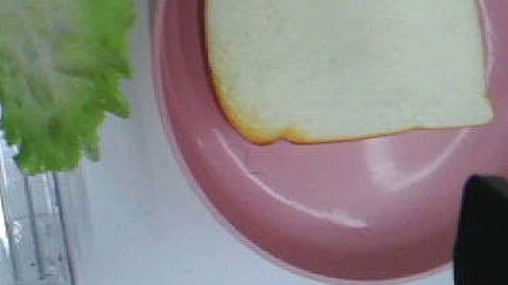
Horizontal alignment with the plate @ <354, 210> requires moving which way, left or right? Right.
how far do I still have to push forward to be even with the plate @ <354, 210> About 19 centimeters.
